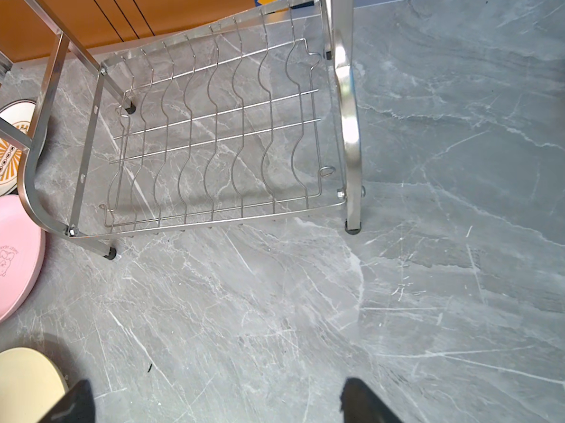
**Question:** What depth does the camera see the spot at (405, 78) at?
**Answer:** Around 41.5cm.

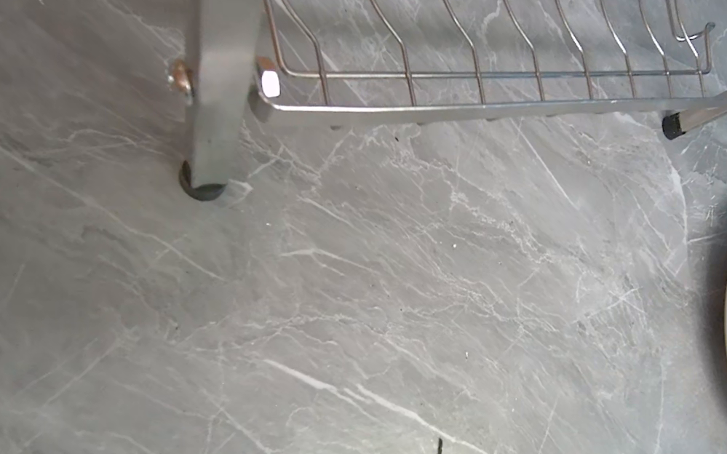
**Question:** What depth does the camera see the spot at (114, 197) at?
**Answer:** Around 20.0cm.

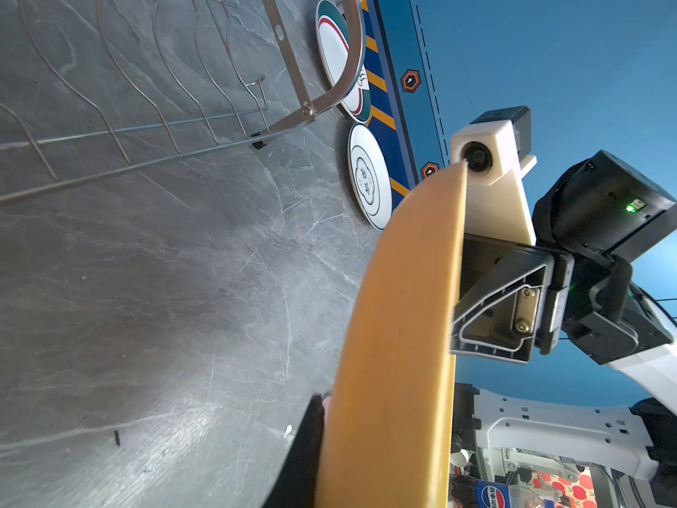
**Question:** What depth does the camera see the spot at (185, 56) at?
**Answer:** Around 26.1cm.

